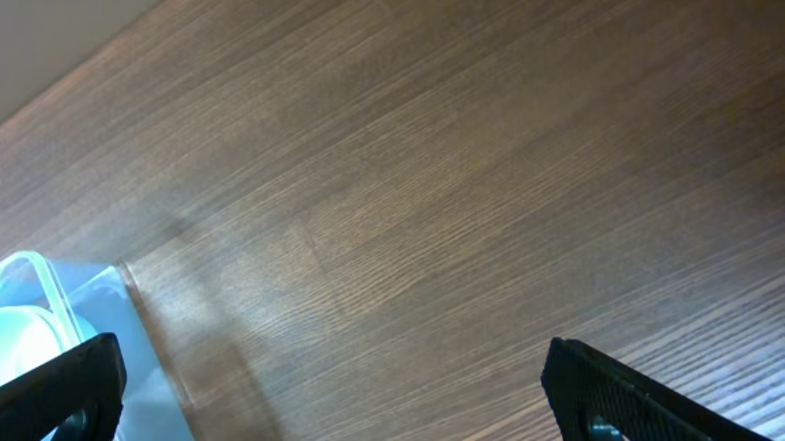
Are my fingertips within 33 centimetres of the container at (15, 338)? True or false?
false
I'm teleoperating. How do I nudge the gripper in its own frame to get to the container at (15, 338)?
left by 29.3 centimetres, then down by 20.5 centimetres, then forward by 22.4 centimetres
